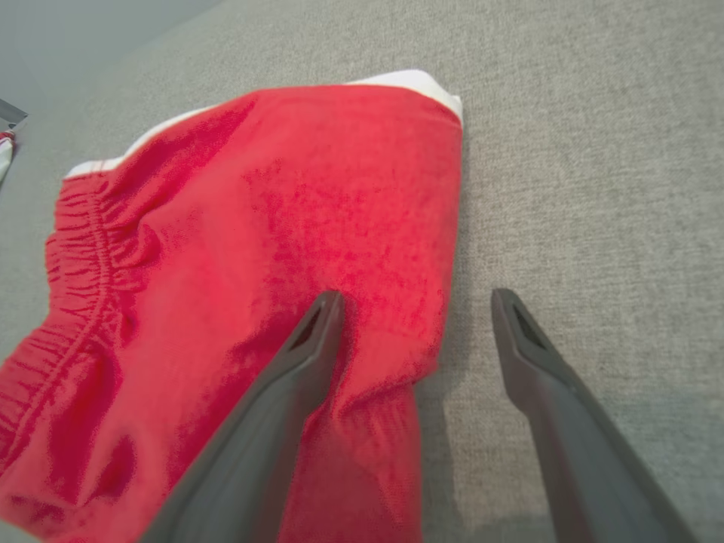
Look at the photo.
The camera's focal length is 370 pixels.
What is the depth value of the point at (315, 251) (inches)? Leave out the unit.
4.4
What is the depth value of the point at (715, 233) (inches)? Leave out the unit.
3.6
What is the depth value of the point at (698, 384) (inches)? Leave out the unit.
3.3
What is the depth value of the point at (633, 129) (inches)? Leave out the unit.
4.4
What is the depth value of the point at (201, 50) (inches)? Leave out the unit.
10.6
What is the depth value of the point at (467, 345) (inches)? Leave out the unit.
4.5
